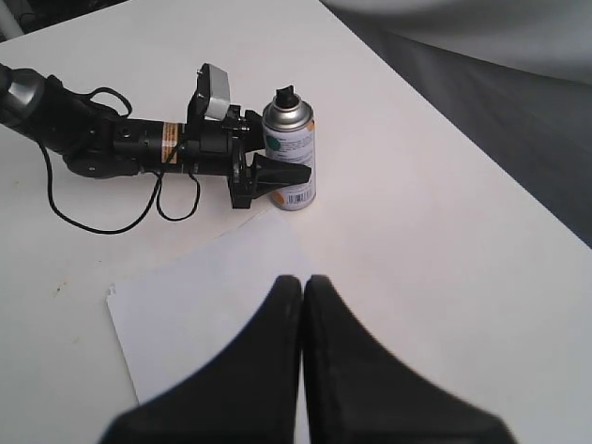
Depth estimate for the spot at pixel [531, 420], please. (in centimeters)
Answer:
It's about 44.1cm away.
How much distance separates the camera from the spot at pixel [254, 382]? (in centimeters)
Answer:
I'd estimate 6.9cm.
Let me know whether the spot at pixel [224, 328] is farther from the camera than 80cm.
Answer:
No.
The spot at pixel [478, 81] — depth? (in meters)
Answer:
Looks like 0.953m.
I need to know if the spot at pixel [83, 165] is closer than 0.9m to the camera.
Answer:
Yes.
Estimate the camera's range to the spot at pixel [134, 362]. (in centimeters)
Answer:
About 49.9cm from the camera.
